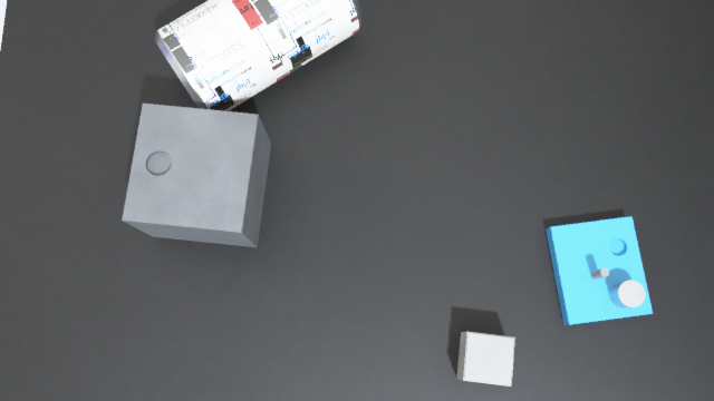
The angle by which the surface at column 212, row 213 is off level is 0°.
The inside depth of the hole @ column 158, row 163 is 4 millimeters.
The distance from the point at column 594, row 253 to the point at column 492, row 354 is 97 millimeters.
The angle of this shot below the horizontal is 78°.
